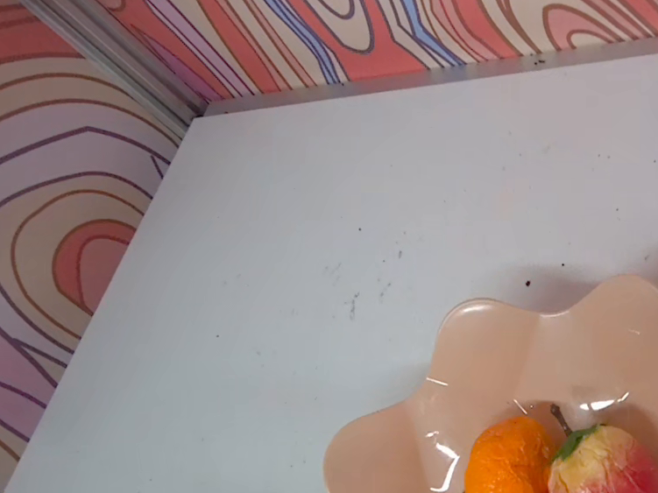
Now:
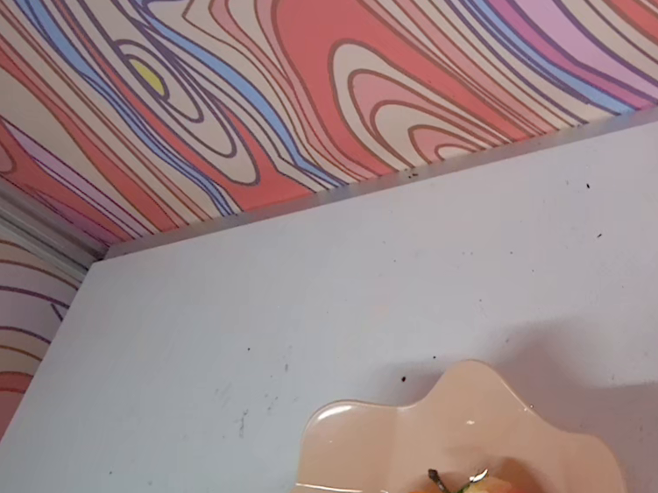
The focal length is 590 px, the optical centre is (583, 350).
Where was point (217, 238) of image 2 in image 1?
[326, 107]
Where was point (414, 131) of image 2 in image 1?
[549, 11]
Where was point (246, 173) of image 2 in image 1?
[360, 39]
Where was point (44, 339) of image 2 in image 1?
[145, 192]
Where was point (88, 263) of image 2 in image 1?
[189, 118]
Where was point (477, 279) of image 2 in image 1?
[613, 186]
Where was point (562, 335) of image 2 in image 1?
out of view
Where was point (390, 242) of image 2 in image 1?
[516, 134]
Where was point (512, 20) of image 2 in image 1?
out of view
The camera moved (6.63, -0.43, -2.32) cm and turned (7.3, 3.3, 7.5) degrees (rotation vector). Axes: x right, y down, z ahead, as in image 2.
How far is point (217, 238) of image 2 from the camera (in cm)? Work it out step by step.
Same point in image 1: (326, 107)
Lens distortion: small, but non-square pixels can throw off triangulation
Depth by eye ≈ 59.0 cm
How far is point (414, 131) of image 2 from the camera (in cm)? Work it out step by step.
Same point in image 1: (549, 11)
Lens distortion: small, but non-square pixels can throw off triangulation
Depth by eye ≈ 53.1 cm
